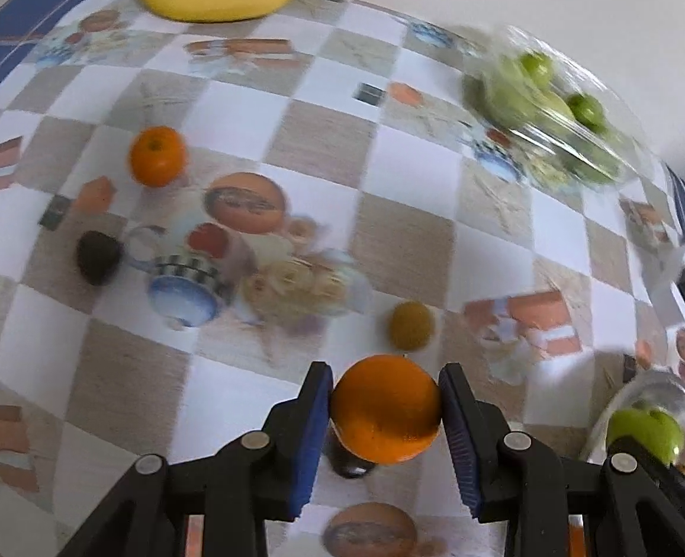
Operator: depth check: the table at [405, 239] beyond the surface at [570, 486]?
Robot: yep
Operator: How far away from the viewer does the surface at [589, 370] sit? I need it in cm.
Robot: 22.1 cm
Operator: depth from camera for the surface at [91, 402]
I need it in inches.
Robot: 6.1 in
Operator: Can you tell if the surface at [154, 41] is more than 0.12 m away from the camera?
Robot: yep
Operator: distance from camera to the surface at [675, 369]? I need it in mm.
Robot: 243 mm
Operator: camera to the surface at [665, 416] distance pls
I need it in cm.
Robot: 19.1 cm
